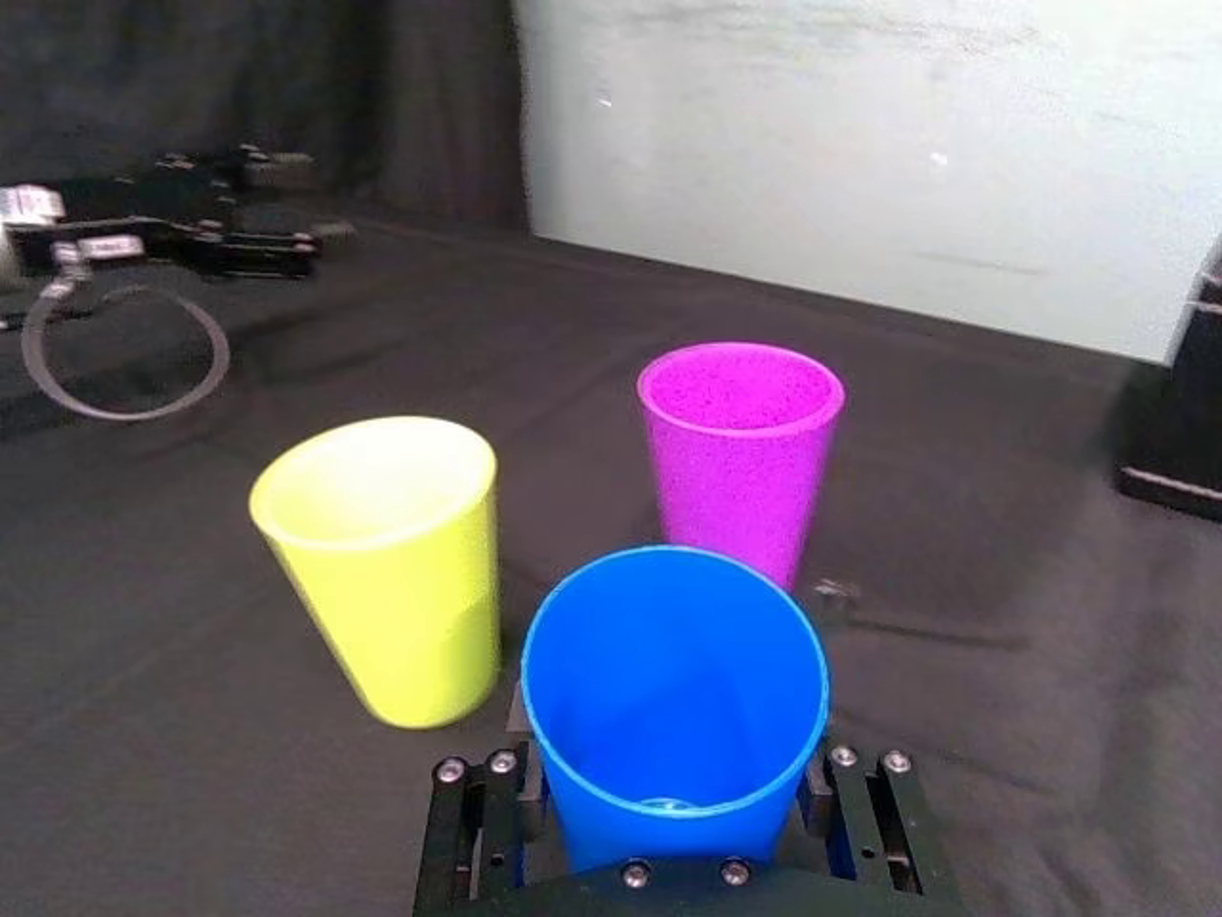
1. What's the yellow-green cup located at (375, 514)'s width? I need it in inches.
2 inches
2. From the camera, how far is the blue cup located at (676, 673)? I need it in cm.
18 centimeters
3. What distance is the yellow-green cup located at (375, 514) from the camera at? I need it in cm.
23 centimeters
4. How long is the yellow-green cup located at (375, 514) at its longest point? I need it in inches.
4 inches
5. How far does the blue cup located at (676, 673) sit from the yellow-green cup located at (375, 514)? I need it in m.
0.11 meters
